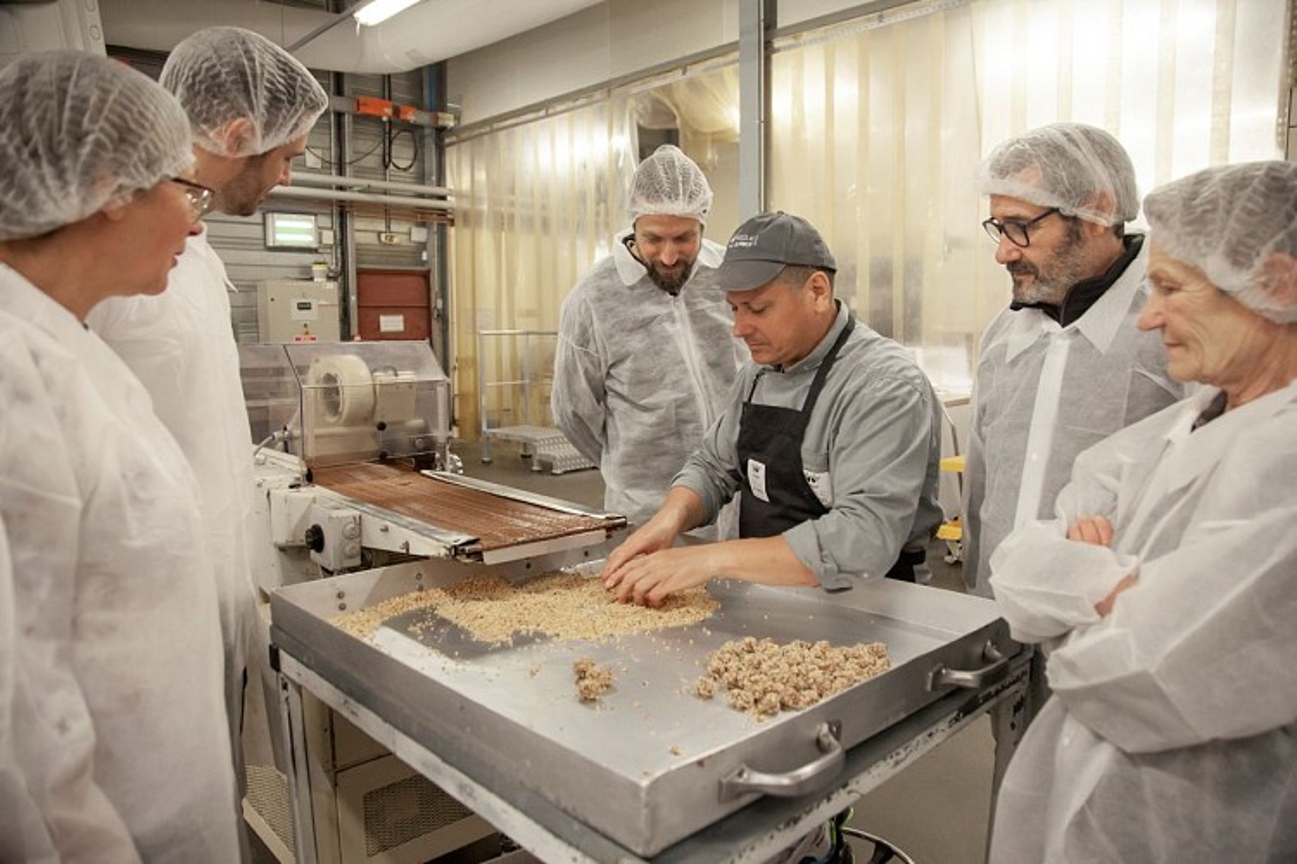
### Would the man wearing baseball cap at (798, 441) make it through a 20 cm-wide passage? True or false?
false

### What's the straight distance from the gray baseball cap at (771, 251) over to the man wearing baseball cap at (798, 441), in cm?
about 38.9 cm

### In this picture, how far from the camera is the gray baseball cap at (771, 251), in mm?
about 2409 mm

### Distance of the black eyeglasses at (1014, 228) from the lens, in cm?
about 241.3 cm

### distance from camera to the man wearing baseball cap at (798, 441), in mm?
about 2483 mm

